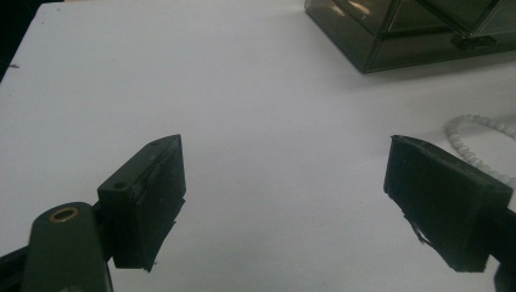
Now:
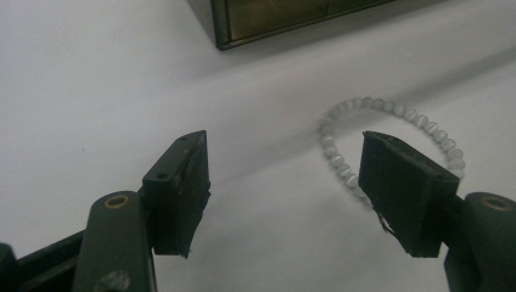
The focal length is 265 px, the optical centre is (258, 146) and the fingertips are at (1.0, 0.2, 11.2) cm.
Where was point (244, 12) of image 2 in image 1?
[389, 48]
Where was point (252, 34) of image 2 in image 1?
[388, 65]
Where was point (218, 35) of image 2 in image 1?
[368, 62]
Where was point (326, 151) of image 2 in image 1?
[455, 146]
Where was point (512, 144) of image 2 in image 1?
out of view
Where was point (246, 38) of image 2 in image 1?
[383, 67]
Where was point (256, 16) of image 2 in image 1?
[396, 52]
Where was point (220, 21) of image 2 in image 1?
[374, 52]
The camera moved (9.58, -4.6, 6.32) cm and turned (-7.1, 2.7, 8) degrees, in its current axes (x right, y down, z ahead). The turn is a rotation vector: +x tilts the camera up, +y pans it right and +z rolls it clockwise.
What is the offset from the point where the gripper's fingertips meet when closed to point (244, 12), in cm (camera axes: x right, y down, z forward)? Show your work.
Same point in image 1: (389, 48)
Lens distortion: small
Corrected for the turn = (389, 48) rotated by (7.1, -2.7, -8) degrees = (363, -6)
Parallax in x = 363 - 244 = 119 px
Pixels from centre = 363 - 258 = 105 px
Depth = (focal length * move right - pixels from centre * move ahead) / parallax = (265 * 9.58 - 105 * 6.32) / 119 = (2538.7 - 663.6) / 119 = 1875.1 / 119 = 15.8 cm
Right of the camera = (x - centre x) * depth / focal length = (244 - 258) * 15.8 / 265 = -0.8 cm
Down from the camera = (y - centre y) * depth / focal length = (12 - 146) * 15.8 / 265 = -8.0 cm
From the fingertips = (right, down, depth) - fingertips = (-0.8, -8.0, 15.8) - (1.0, 0.2, 11.2) = (-1.8, -8.2, 4.6) cm
Would closing now pinch that exact spot? no
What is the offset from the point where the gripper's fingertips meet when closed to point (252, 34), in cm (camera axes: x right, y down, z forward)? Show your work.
Same point in image 1: (388, 65)
Lens distortion: small
Corrected for the turn = (388, 65) rotated by (7.1, -2.7, -8) degrees = (364, 12)
Parallax in x = 364 - 252 = 112 px
Pixels from centre = 364 - 258 = 106 px
Depth = (focal length * move right - pixels from centre * move ahead) / parallax = (265 * 9.58 - 106 * 6.32) / 112 = (2538.7 - 669.92) / 112 = 1868.78 / 112 = 16.7 cm
Right of the camera = (x - centre x) * depth / focal length = (252 - 258) * 16.7 / 265 = -0.4 cm
Down from the camera = (y - centre y) * depth / focal length = (34 - 146) * 16.7 / 265 = -7.1 cm
From the fingertips = (right, down, depth) - fingertips = (-0.4, -7.1, 16.7) - (1.0, 0.2, 11.2) = (-1.4, -7.3, 5.5) cm
Would closing now pinch that exact spot? no
